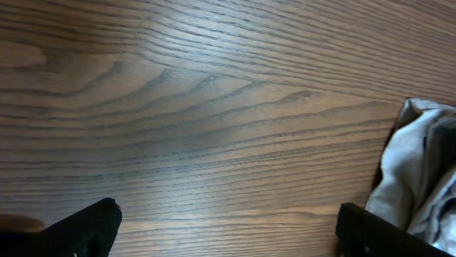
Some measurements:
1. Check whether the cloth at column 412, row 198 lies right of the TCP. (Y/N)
Y.
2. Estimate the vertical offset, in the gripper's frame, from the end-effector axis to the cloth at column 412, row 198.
Down 12.8 centimetres.
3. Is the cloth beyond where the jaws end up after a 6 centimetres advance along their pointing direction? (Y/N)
Y.
